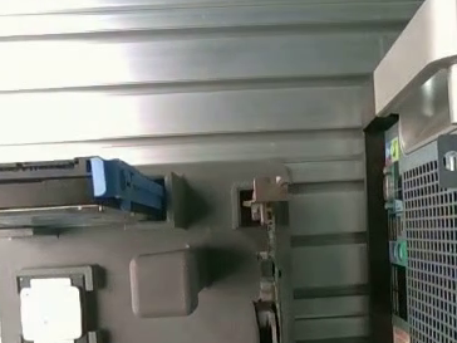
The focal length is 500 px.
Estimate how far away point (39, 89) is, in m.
0.366
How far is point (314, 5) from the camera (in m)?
0.368
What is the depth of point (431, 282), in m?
0.276
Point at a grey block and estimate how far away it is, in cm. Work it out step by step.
Location: (163, 278)
Opposite edges: (162, 252), (167, 316)
Span in pixels = √((167 − 162)² + (316 − 252)²) = 64 px
Actual span ≈ 3.0 cm
Distance = focal length × actual span / span in pixels = 500 × 3.0 / 64 = 23.4 cm
